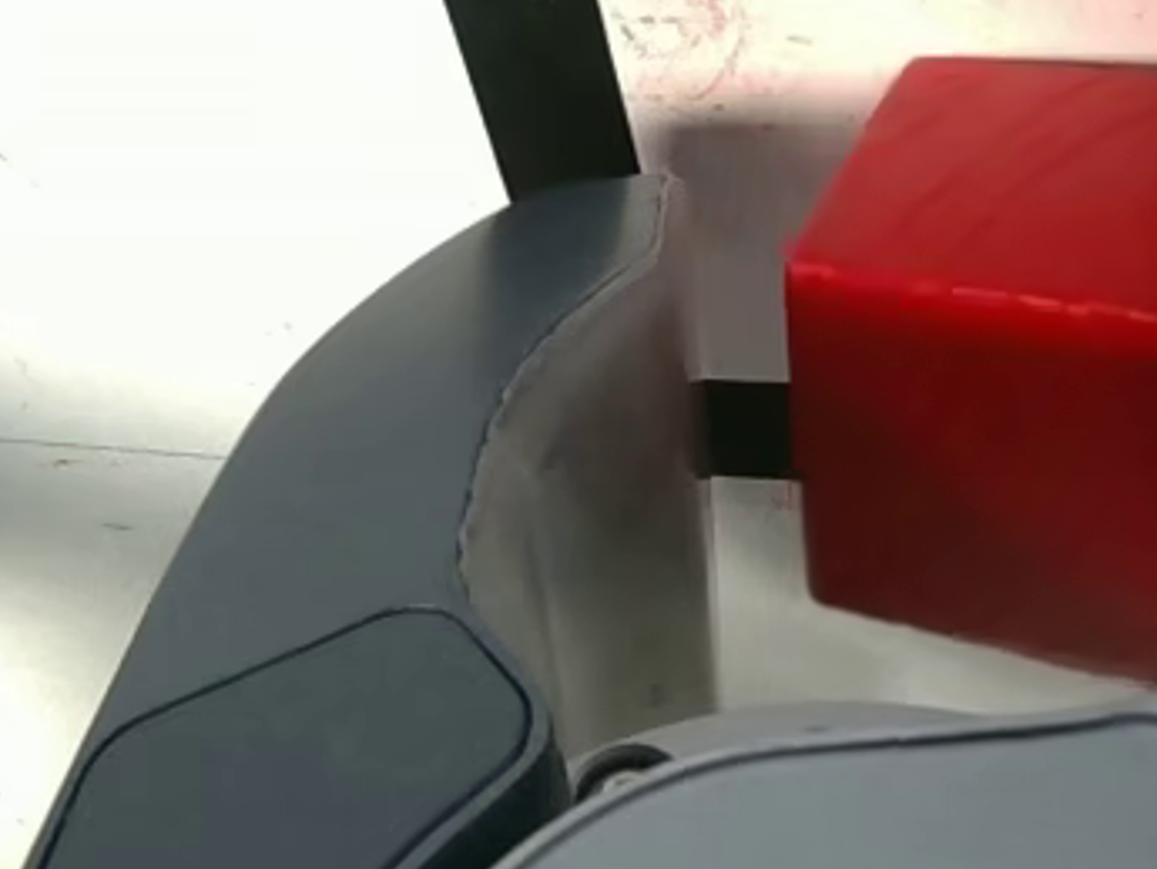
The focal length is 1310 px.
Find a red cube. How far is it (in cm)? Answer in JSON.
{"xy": [1061, 273], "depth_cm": 10.3}
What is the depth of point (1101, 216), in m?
0.11
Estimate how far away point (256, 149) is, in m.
0.17
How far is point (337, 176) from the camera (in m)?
0.17
